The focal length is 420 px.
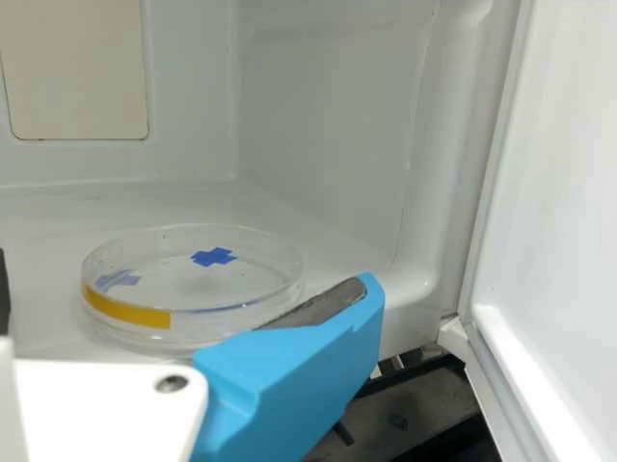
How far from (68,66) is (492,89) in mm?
322

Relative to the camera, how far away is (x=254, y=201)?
0.370m

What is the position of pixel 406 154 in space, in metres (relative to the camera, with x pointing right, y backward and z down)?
(0.052, -0.231, -0.042)

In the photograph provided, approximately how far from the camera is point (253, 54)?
37.5 cm

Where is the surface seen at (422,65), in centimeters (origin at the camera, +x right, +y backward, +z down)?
(5.6, -21.5, -8.4)

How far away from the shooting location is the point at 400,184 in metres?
0.237

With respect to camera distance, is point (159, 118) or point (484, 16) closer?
point (484, 16)

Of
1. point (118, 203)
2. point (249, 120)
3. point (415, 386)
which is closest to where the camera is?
point (415, 386)

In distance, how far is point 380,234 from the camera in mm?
257

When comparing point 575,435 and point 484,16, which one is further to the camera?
point 484,16

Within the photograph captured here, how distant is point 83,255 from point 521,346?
23.2 centimetres

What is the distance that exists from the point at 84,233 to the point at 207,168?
163mm

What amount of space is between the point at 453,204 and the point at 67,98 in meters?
0.318

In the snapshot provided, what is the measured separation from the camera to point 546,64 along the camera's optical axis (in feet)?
0.498

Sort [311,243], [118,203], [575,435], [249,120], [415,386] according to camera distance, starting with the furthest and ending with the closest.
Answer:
[249,120] > [118,203] > [311,243] > [415,386] > [575,435]

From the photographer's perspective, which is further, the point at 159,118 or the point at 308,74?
the point at 159,118

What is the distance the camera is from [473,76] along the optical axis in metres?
0.190

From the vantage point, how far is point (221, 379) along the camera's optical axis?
7.1 centimetres

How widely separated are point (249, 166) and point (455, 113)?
0.815 ft

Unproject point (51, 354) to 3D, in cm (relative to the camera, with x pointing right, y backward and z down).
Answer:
(-9.9, -16.2, 4.7)

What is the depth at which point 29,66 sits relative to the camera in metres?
0.329

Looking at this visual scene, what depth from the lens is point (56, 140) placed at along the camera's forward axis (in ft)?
1.166

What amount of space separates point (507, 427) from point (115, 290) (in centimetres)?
17.9
